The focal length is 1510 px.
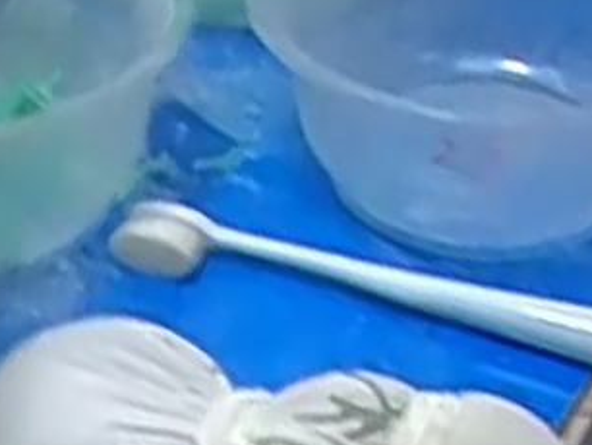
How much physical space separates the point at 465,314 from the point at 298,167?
0.084 metres

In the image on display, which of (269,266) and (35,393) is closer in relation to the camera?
(35,393)

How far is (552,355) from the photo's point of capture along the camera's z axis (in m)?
0.388

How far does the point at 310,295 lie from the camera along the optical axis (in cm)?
41.0

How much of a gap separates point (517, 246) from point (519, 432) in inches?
4.63

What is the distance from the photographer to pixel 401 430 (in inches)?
12.04

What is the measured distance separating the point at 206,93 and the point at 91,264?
99 mm

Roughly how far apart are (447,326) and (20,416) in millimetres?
132

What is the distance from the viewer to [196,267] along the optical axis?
41.1 cm

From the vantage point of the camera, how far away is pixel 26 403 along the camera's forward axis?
30.6 centimetres

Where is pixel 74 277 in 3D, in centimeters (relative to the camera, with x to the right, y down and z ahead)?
(-6.0, 1.5, 41.7)

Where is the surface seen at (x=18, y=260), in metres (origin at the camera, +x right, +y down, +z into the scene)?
(-0.075, 0.010, 0.416)

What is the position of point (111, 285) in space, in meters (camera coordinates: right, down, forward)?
(-0.050, 0.017, 0.416)

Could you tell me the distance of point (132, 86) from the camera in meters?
0.417

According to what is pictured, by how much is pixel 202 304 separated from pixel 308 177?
59 mm

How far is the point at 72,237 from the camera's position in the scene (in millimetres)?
415

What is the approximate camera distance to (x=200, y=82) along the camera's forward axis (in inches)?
19.93

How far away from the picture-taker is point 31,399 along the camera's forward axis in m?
0.306

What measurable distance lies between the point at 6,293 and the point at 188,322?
0.161ft
